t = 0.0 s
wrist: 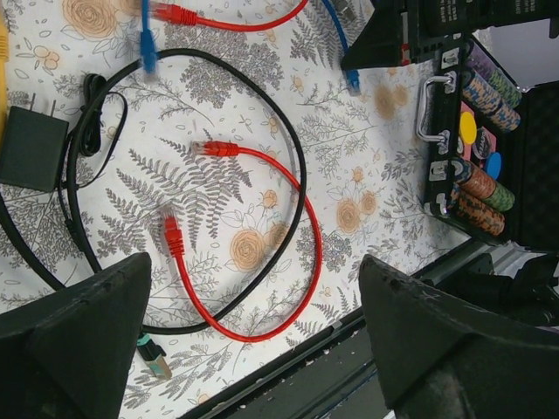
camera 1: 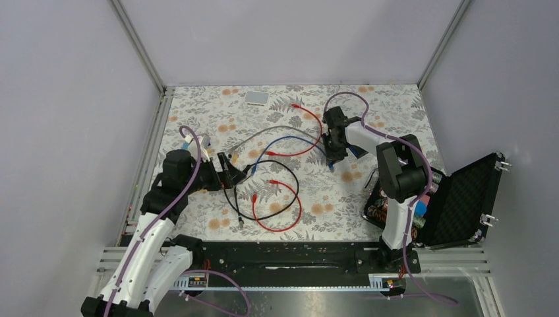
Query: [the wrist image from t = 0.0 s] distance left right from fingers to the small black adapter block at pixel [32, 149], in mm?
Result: That's 143 millimeters to the left.
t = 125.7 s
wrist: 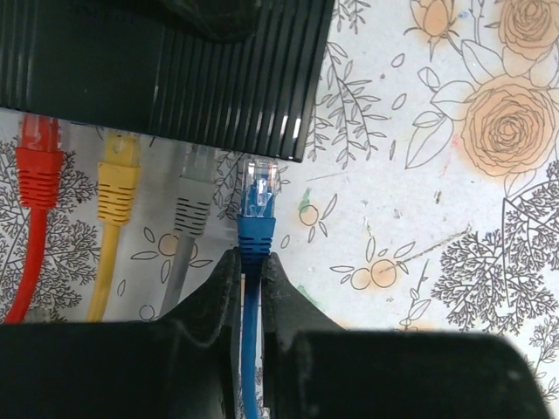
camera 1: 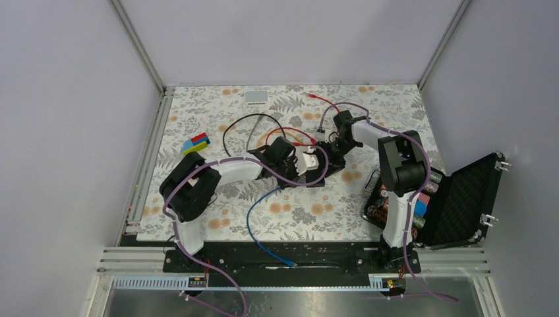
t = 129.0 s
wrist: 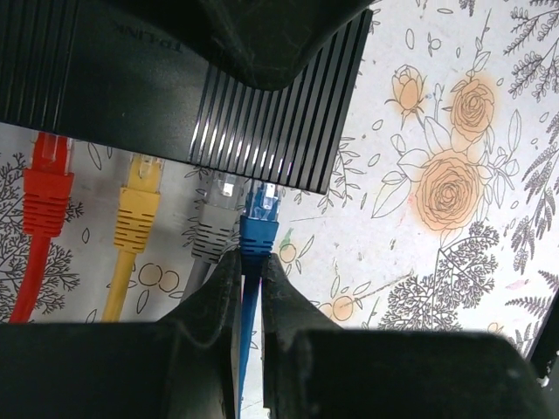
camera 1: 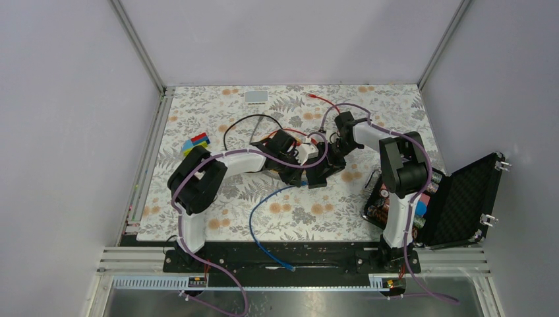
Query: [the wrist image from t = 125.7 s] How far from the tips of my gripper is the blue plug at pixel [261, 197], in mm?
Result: Looks like 28 millimeters.
